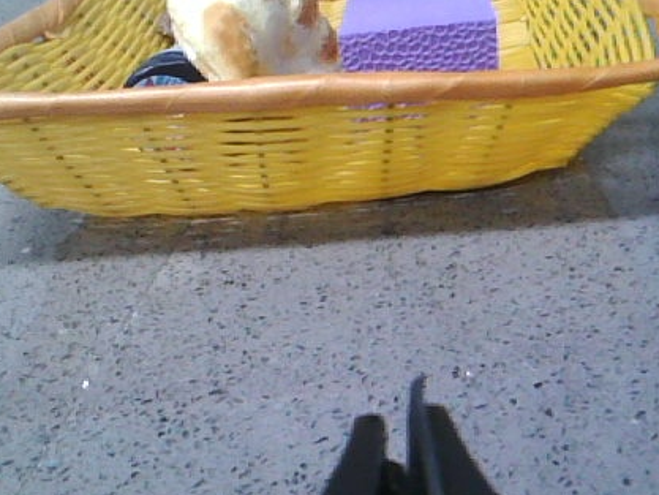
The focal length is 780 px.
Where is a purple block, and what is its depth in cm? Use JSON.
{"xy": [433, 27], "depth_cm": 28.9}
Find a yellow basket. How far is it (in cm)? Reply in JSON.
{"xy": [26, 102], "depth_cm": 25.7}
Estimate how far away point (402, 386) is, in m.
0.227
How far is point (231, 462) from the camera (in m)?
0.207
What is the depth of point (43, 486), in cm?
20.6
